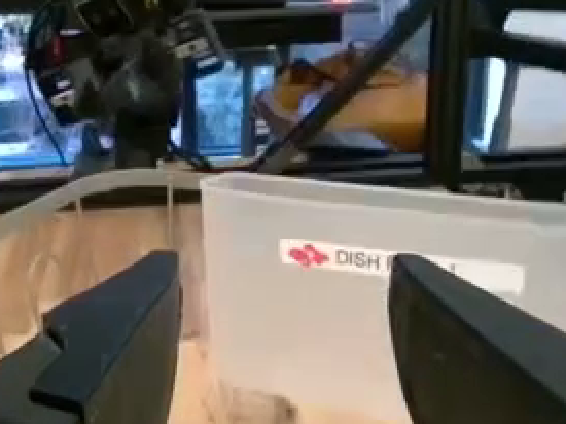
(1) Guess how far point 416,33 is from the lens.
Solution: 78.3cm.
(2) Please report the distance between the lens and point 414,270.
Solution: 10.2cm.
(3) So how far away from us is point 132,350 in this picture?
Solution: 7.2cm.
(4) Depth reading at point 542,293?
Solution: 31.3cm.
(5) Please identify which of point 235,398 and point 9,309 is nearest the camera.
Solution: Point 235,398.
(6) Distance of point 23,233 from the lens?
Solution: 66.4cm.
(7) need distance point 416,33 to point 235,398
Solution: 52.1cm.
(8) Length of the straight line joining point 542,293 and point 414,270?
Solution: 23.3cm.
